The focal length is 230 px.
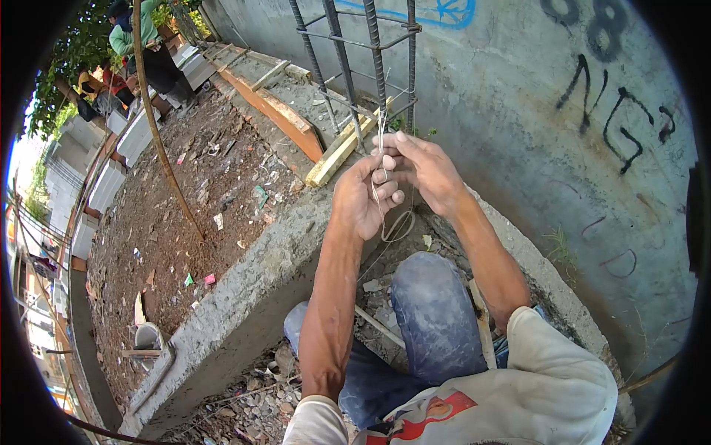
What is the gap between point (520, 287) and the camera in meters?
0.290

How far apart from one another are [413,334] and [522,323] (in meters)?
0.198

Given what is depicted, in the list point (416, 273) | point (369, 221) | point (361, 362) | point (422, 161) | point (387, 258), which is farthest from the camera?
point (387, 258)

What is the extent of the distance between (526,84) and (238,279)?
121.9 centimetres

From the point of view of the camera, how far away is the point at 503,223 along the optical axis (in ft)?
1.877

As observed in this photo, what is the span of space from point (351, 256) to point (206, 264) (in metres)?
0.910

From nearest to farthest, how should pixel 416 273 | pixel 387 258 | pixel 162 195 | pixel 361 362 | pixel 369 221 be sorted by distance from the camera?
1. pixel 369 221
2. pixel 416 273
3. pixel 361 362
4. pixel 387 258
5. pixel 162 195

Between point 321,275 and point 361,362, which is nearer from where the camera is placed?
point 321,275

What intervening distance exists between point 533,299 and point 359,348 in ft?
1.912

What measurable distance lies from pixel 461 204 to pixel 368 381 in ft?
1.391

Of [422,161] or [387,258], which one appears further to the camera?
[387,258]

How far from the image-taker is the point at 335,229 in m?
0.310

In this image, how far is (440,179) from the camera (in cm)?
28.6

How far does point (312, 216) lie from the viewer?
20.50 inches

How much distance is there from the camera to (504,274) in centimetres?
29.9

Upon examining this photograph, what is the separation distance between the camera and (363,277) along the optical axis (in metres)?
0.880

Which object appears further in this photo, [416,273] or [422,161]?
[416,273]

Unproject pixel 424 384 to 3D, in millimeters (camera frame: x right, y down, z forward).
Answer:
(144, 346, 378)

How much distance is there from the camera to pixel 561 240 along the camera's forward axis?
77.7 centimetres

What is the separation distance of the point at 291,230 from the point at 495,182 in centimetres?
127.5

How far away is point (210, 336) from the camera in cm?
44.8

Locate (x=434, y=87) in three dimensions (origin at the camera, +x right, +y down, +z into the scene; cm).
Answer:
(43.8, -75.7, 107.7)

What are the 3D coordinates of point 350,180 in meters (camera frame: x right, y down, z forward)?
(-0.008, -0.055, 0.306)
